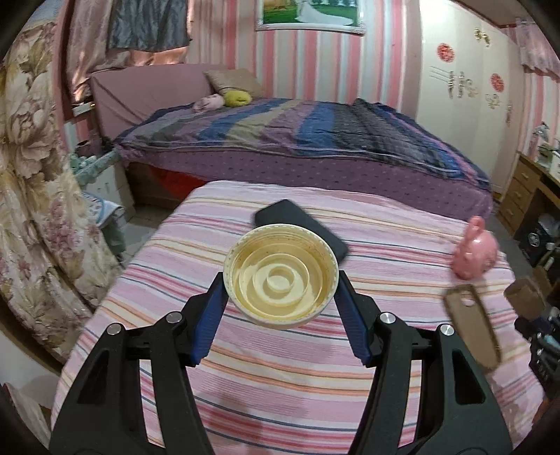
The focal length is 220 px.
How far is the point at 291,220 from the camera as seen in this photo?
1.117ft

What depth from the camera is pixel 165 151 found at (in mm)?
935

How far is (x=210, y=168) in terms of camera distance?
93.2cm

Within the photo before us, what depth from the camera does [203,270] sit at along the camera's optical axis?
277 millimetres

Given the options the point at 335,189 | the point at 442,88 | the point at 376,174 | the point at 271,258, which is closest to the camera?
the point at 271,258

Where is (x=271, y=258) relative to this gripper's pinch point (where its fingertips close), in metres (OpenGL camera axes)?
(-0.005, 0.015, 0.013)

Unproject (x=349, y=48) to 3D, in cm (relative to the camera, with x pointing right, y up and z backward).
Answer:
(82.6, 207.1, -184.8)

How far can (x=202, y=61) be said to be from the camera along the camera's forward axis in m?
1.89

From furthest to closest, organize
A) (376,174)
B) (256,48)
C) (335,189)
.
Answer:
(256,48) → (335,189) → (376,174)

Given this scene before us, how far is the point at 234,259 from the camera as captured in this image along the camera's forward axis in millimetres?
112

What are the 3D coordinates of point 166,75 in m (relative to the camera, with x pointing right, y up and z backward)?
(-0.983, 1.270, -1.354)

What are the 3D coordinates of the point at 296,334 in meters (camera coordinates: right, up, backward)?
(0.018, -0.121, -0.213)

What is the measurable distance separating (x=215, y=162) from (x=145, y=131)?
1.937 ft

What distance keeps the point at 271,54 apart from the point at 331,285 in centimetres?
294.0

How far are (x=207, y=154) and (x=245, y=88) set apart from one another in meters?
1.71

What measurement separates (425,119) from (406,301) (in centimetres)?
218.8

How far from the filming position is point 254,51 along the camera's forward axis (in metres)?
2.12

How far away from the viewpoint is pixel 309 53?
6.599 feet

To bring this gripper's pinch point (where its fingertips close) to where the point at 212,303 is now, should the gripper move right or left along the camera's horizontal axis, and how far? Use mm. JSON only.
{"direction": "left", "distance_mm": 29}

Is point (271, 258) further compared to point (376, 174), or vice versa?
point (376, 174)

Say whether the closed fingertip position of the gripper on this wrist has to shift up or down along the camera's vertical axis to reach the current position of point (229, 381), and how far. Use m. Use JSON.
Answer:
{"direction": "down", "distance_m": 0.120}

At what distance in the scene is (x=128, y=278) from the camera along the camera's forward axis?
252 mm

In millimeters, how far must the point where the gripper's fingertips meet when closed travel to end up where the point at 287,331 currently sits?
120

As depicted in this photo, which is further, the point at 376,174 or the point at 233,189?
the point at 376,174

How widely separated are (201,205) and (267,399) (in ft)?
1.14

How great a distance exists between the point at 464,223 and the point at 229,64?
305.7 centimetres

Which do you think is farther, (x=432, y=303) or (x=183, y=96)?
(x=183, y=96)
